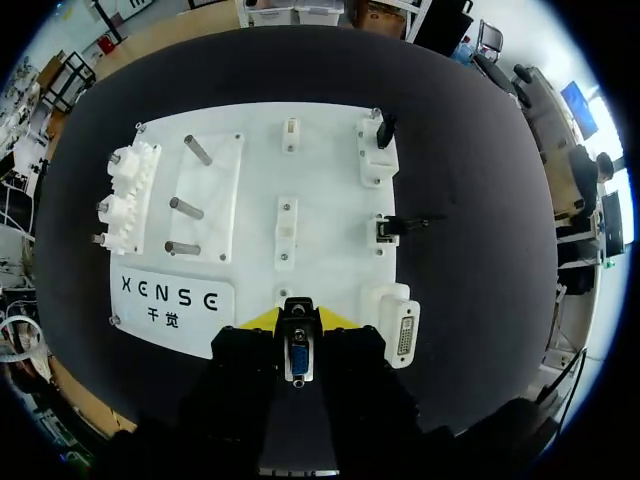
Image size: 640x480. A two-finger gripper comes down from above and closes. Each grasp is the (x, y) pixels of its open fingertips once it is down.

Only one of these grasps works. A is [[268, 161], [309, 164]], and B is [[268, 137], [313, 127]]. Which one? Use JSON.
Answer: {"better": "B", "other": "misses"}

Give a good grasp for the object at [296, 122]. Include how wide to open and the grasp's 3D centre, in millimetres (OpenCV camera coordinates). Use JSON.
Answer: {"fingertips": [[272, 136], [310, 137]], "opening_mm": 35, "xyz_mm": [-16, -89, 179]}

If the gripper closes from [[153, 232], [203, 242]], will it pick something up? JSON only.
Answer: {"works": false, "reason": "off_balance"}

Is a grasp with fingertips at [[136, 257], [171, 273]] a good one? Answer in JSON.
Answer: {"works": false, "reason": "misses"}

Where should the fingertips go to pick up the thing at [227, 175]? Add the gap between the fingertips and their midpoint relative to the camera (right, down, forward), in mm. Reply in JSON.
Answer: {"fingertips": [[163, 156], [251, 149]], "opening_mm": 90, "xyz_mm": [-92, -71, 158]}

